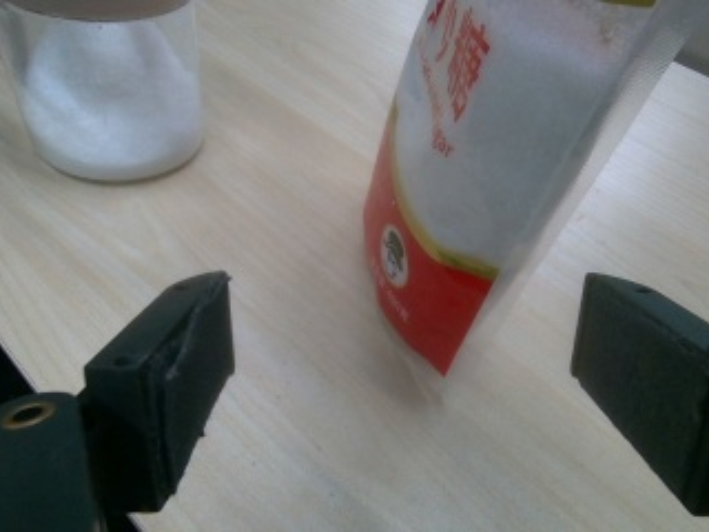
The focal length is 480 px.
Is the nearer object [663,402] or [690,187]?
[663,402]

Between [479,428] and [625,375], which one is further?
[479,428]

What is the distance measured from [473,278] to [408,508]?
7.6cm

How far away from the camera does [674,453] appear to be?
0.072 m

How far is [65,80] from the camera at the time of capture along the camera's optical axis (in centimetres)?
18.7

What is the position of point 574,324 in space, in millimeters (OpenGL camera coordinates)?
(99, -26, -214)

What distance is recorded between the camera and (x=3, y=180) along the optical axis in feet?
0.701

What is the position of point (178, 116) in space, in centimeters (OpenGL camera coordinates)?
(-8.0, 6.8, -22.0)

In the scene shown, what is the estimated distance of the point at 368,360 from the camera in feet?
0.606

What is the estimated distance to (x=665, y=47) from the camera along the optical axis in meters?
0.089

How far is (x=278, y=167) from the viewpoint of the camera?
252 mm

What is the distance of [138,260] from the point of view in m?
0.198

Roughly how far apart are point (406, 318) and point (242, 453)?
0.071 m

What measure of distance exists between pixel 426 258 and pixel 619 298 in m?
0.069

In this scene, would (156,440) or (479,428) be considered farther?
(479,428)

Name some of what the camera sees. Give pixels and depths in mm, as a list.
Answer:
- pouch (488, 167): 120 mm

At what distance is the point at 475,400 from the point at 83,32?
198 mm

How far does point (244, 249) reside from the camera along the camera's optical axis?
21.1cm
